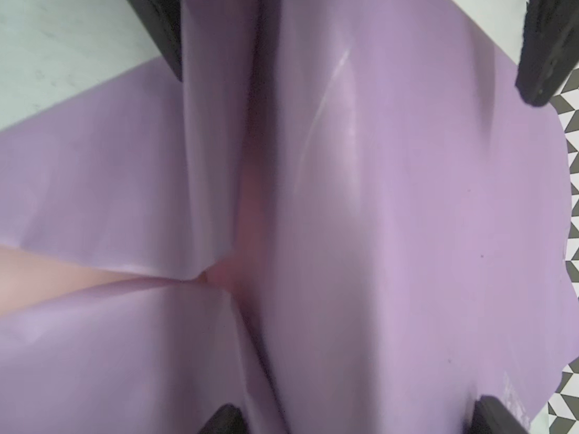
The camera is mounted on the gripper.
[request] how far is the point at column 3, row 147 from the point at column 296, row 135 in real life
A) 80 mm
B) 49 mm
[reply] A
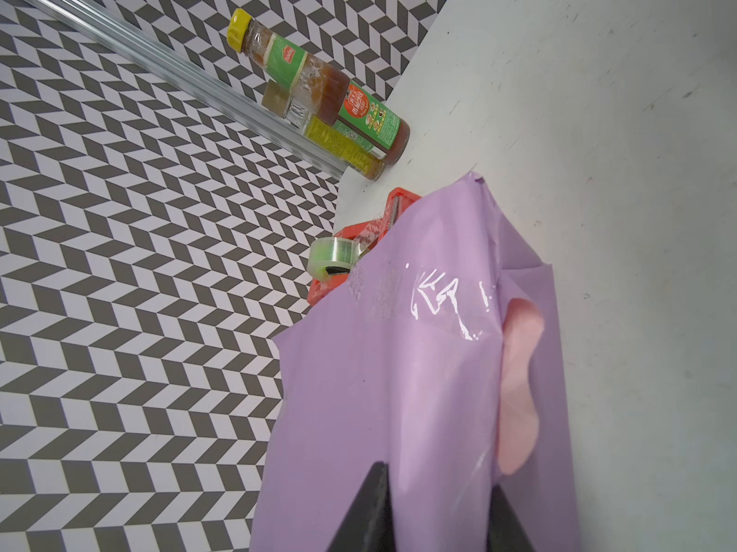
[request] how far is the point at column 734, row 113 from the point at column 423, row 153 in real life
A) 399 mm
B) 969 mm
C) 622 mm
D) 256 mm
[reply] D
